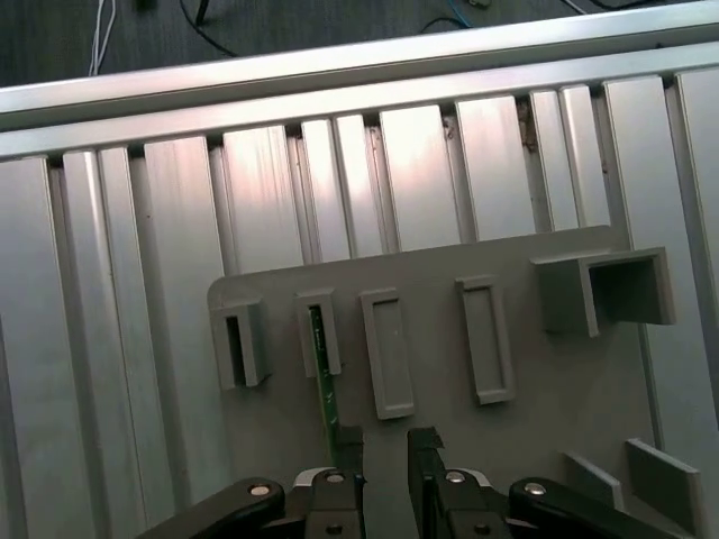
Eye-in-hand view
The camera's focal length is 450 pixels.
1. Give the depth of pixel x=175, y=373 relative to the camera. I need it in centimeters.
21.8 cm, roughly.
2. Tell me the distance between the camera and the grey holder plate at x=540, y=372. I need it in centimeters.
Roughly 21.6 cm.
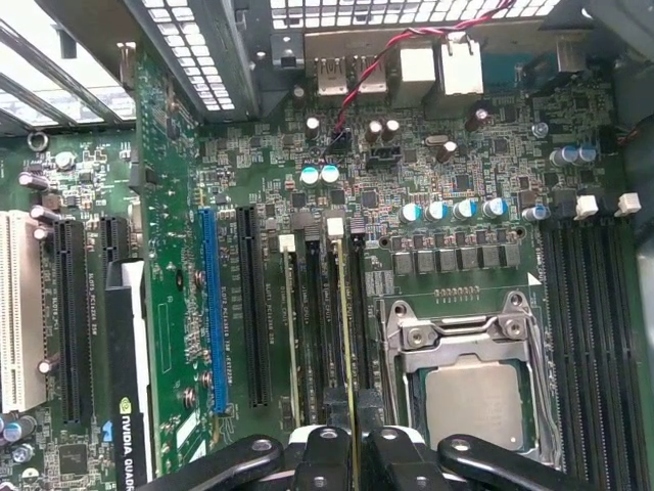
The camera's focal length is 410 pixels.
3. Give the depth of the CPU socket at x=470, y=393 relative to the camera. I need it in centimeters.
18.3 cm, roughly.
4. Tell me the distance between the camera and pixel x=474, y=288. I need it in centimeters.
Roughly 19.3 cm.
